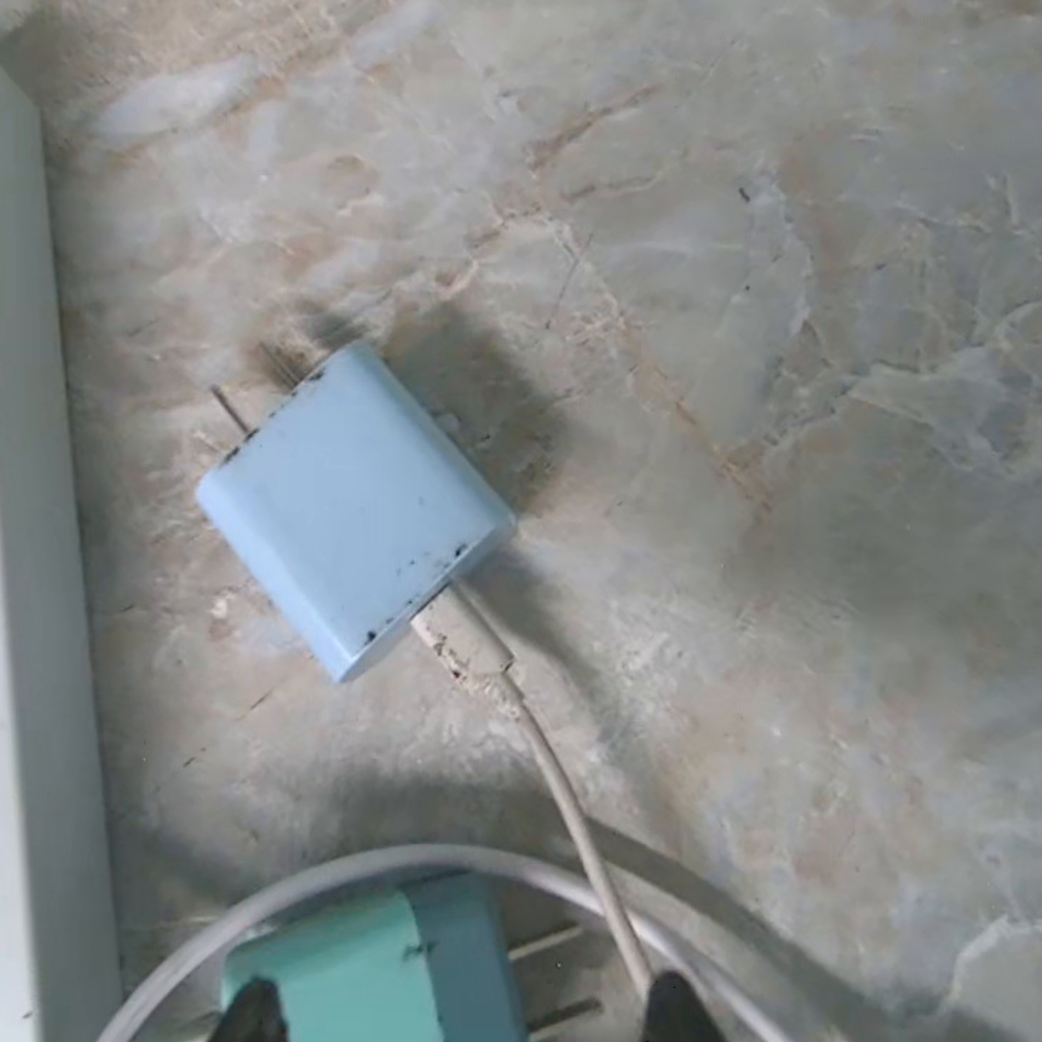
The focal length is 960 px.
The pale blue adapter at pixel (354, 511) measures 41 mm across.
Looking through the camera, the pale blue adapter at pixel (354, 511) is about 171 mm away.
